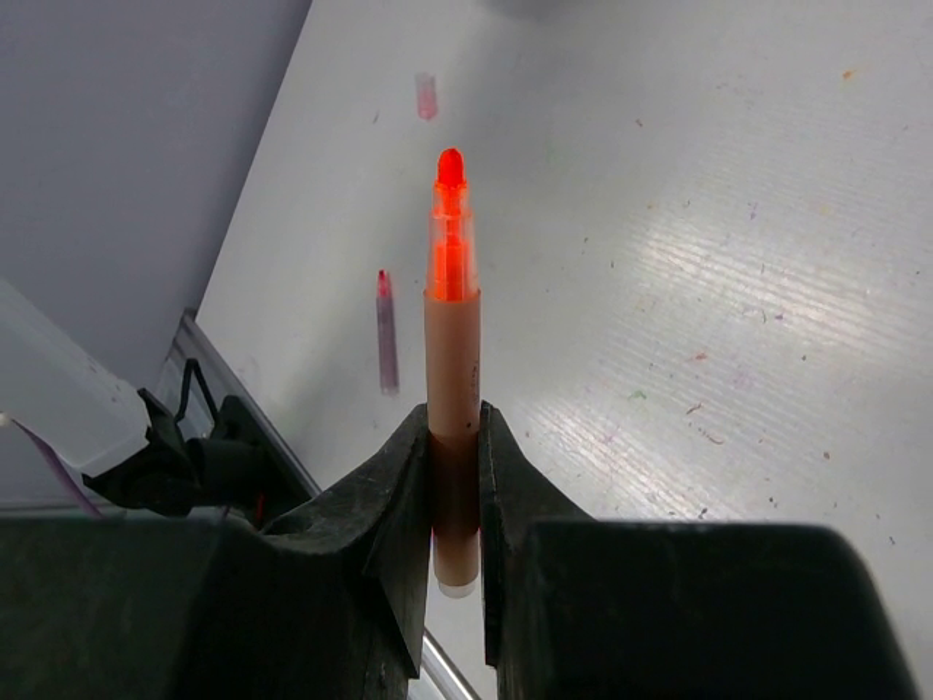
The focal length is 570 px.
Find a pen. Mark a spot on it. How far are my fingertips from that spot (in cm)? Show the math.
Where the fingertips would meet: at (457, 418), depth ≈ 14.9 cm
Pen: at (452, 288), depth ≈ 10.3 cm
Ahead = object depth − fingertip depth = 10.3 − 14.9 = -4.6 cm
Right of the fingertips ≈ 0.1 cm
Down from the fingertips ≈ -2.9 cm
Straight-line distance = √(ahead² + right² + down²) = √((-4.6)² + 0.1² + (-2.9)²) = 5.4 cm
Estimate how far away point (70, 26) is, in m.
0.554
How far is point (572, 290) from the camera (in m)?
0.356
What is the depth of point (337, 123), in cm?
57.2
